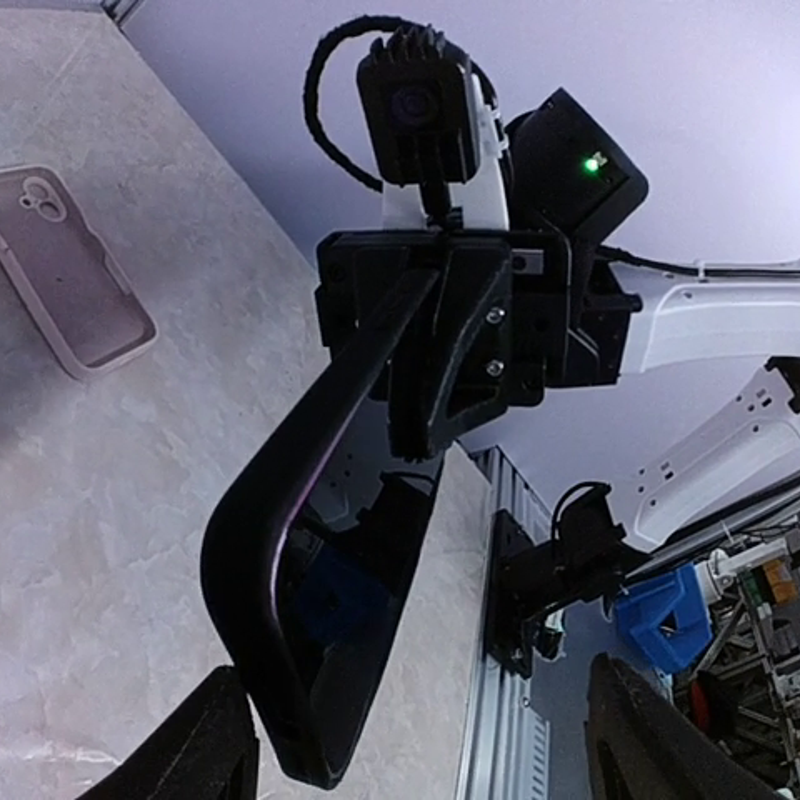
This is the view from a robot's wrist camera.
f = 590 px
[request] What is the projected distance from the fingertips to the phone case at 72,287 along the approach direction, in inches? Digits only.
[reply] 9.7
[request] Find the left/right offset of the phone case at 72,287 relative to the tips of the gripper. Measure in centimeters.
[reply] left 20.5
